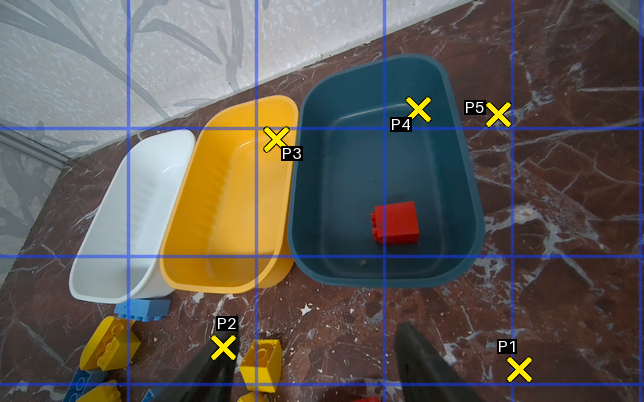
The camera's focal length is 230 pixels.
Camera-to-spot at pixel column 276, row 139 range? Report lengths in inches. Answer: 14.5 inches
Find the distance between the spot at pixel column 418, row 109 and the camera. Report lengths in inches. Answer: 11.6 inches
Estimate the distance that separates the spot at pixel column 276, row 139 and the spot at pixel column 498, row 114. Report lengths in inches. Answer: 11.6 inches
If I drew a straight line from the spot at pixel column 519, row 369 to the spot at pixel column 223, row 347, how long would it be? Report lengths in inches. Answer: 9.2 inches
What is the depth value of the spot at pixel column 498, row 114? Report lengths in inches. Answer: 10.5 inches
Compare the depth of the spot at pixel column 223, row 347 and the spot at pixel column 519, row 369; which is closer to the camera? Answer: the spot at pixel column 223, row 347
